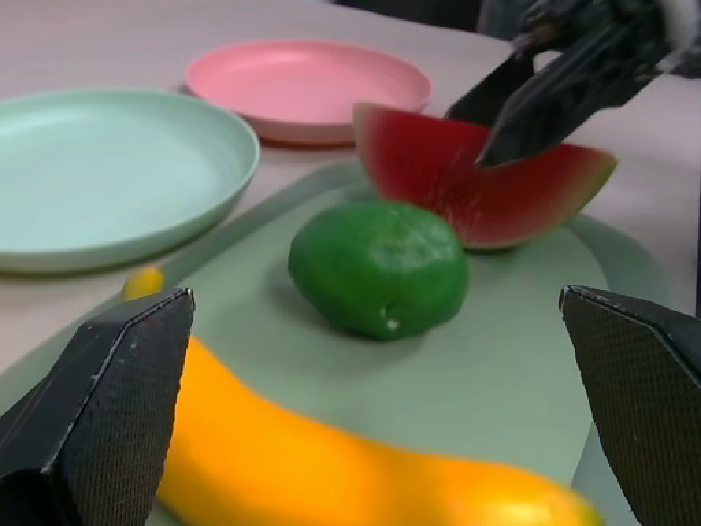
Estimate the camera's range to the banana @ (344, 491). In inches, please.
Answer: Around 5.5 inches.
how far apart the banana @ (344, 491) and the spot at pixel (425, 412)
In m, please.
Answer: My estimate is 0.067 metres.
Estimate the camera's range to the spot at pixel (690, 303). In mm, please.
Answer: Looks like 262 millimetres.
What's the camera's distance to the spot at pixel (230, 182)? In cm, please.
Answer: It's about 30.9 centimetres away.
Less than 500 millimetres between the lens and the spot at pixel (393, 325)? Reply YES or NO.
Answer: YES
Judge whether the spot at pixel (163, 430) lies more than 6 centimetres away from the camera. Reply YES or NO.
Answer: YES
